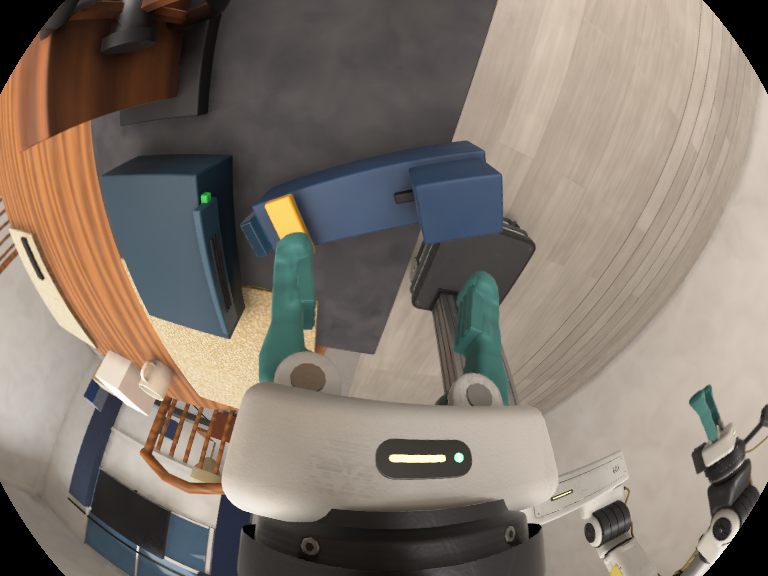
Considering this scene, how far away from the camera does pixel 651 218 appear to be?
3.120ft

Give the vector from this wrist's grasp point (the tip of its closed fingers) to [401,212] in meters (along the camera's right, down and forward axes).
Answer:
(0.010, -0.047, 0.063)

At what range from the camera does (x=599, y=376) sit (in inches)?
84.58

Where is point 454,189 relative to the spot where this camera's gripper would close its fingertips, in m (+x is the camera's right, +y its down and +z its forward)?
(0.036, -0.046, 0.011)

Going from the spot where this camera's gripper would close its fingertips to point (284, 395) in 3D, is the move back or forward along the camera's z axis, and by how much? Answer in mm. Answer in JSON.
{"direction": "back", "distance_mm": 79}

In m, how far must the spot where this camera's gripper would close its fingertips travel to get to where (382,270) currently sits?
0.155

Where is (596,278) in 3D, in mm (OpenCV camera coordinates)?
(1370, -61, 1278)

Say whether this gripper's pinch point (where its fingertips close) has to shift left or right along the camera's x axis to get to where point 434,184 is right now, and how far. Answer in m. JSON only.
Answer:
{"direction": "right", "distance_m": 0.024}

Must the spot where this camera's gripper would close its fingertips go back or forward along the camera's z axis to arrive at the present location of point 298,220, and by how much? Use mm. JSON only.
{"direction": "forward", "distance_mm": 53}

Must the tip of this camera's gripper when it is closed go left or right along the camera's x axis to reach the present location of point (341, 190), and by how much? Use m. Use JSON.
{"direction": "left", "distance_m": 0.034}

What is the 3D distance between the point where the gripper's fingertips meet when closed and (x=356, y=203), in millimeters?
82

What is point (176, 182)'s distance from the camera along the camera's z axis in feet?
0.474

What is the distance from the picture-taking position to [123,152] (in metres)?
0.160

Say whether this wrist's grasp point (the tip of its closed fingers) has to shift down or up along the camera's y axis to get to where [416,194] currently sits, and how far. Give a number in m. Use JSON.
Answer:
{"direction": "up", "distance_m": 0.043}

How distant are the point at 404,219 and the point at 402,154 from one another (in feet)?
0.168

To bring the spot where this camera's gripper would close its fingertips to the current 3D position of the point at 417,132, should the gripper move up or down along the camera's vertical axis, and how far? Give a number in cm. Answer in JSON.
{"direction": "up", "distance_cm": 11.7}

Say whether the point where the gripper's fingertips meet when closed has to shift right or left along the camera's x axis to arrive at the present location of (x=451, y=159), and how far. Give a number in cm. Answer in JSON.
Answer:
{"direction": "right", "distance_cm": 4.3}

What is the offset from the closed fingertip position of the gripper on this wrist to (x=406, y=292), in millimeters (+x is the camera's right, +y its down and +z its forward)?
(116, 33, 1242)

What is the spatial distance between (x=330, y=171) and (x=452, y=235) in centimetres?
11.1

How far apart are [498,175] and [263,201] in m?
0.166
